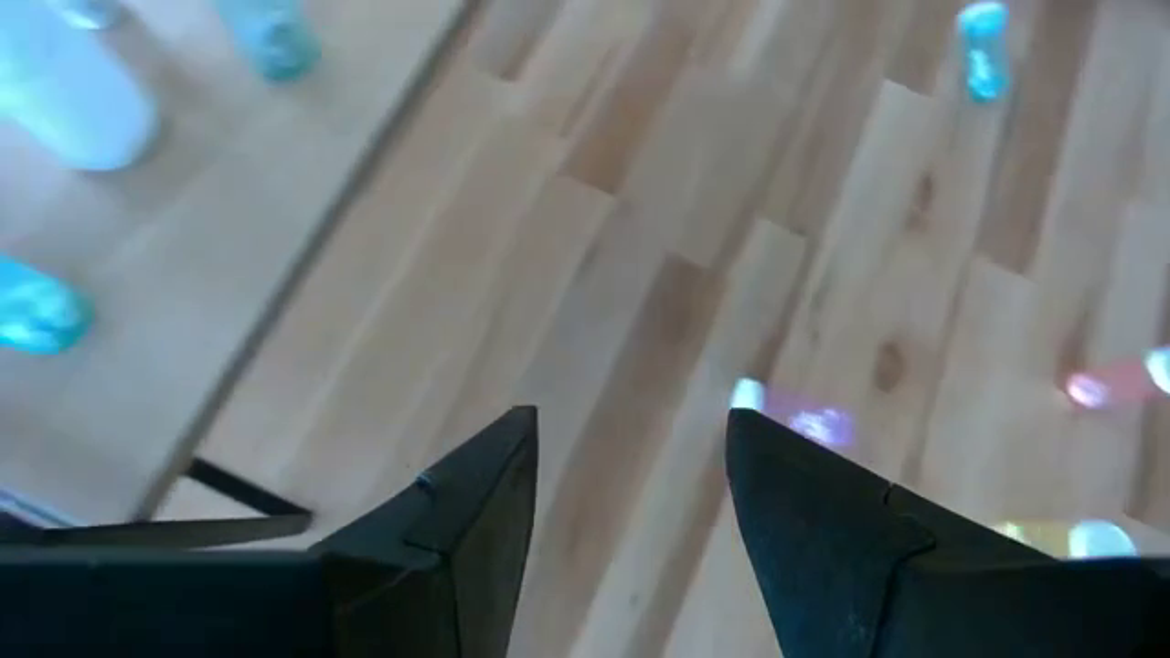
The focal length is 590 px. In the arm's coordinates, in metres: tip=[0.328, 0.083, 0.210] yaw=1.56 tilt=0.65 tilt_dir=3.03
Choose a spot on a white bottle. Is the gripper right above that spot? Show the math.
White bottle: at (75, 99)
Going straight down, the gripper lands at: (578, 491)
Gap right in the image ≈ -0.155 m
Gap up in the image ≈ 0.101 m
Image right, in the arm's axes = (cos(yaw), sin(yaw)) = (cos(1.56), sin(1.56)) = (0.011, 1.000)
Image up, in the arm's axes = (-sin(yaw), cos(yaw)) = (-1.000, 0.011)
Move = gap right × image right + gap up × image up = -0.155 × (0.011, 1.000) + 0.101 × (-1.000, 0.011) = (-0.103, -0.154) m
Target = tip + move = (0.328, 0.083) + (-0.103, -0.154) = (0.225, -0.071) m
Distance to move = √((-0.103)² + (-0.154)²) = 0.185 m
Lined up (within 0.02 m)? 0.185 ≥ 0.02, so no
